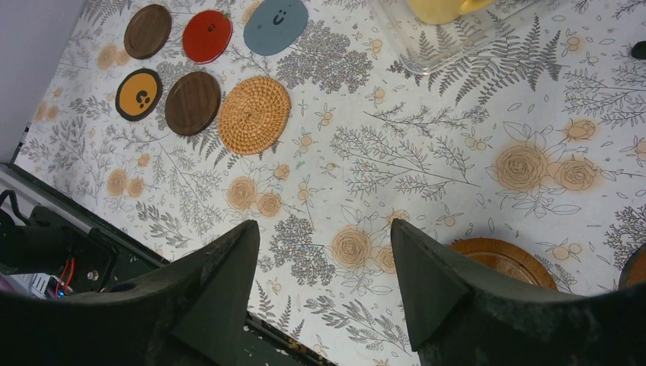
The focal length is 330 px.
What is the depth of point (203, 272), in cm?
8.7
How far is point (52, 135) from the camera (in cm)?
54.2
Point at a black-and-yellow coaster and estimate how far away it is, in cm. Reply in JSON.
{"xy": [140, 88], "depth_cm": 48.2}
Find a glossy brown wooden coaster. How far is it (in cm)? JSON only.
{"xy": [499, 255], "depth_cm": 27.6}
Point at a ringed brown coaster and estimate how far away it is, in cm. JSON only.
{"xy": [257, 106], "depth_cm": 39.5}
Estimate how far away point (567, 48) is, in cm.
29.4
